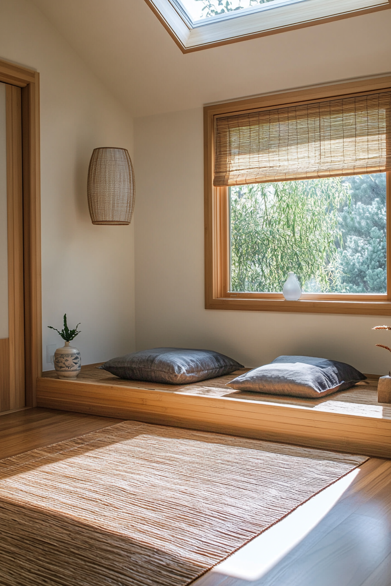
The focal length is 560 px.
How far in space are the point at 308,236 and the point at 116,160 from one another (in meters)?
1.48

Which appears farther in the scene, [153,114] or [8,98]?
[153,114]

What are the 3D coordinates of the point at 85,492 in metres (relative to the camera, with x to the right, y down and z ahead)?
(-0.44, 0.80, 2.22)

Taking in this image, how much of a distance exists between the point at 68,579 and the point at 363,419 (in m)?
1.59

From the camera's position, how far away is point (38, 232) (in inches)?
149

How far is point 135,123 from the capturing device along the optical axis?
4.66 meters

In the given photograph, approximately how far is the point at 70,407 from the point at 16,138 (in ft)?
6.02

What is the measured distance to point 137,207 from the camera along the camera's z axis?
4.63 meters

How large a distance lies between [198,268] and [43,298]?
120 cm

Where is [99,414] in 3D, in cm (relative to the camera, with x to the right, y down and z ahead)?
(-61, 78, 355)

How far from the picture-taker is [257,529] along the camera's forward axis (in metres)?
1.89

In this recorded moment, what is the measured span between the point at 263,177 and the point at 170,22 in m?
1.22

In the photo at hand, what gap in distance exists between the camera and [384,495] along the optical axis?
217 cm

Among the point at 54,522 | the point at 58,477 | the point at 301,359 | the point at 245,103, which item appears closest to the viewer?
the point at 54,522

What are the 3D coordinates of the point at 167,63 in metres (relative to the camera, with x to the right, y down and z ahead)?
(-0.20, -1.65, 4.02)

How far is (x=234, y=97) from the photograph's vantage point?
4133 millimetres

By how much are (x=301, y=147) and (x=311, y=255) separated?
766 mm

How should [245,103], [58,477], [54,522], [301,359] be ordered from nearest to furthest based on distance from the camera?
[54,522] → [58,477] → [301,359] → [245,103]

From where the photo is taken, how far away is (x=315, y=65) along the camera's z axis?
12.1 feet

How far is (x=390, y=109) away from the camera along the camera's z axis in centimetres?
359

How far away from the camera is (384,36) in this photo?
11.0 ft

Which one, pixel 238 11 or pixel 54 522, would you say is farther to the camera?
pixel 238 11

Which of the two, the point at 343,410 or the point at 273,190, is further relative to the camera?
the point at 273,190
